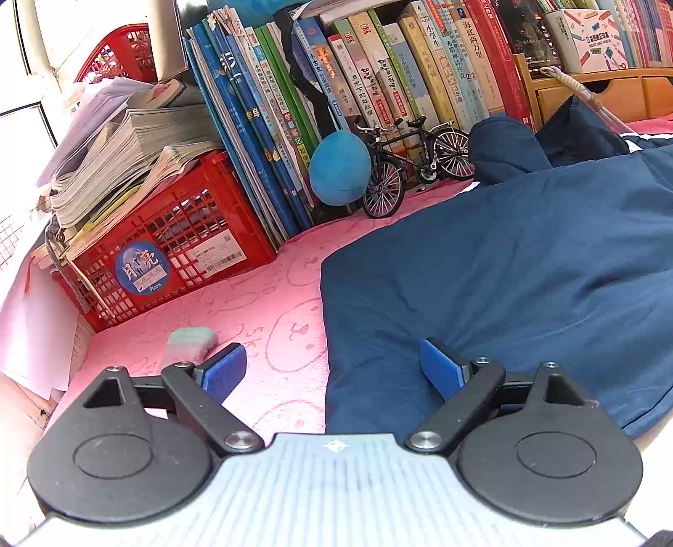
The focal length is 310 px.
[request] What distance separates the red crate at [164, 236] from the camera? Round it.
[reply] 0.34 meters
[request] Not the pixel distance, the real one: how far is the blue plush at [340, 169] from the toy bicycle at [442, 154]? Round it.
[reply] 0.12 meters
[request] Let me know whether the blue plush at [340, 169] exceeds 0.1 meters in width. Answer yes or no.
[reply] no
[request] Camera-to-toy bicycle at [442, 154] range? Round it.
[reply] 0.32 meters
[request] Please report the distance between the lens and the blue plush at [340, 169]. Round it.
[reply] 0.29 meters
